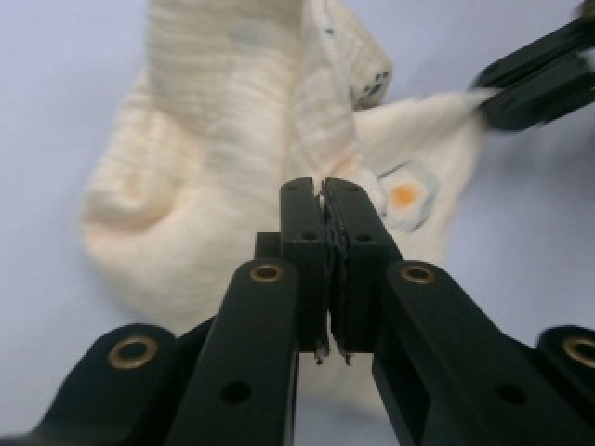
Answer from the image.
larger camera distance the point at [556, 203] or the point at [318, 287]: The point at [556, 203]
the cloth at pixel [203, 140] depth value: 0.17 meters
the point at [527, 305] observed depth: 0.18 meters
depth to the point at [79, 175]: 0.17 meters
